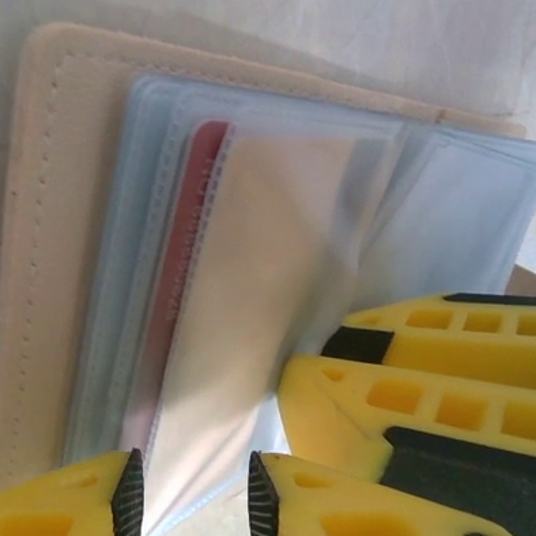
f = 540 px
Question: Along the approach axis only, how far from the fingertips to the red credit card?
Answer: 0.015m

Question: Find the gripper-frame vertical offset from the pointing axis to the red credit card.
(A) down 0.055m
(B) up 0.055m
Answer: B

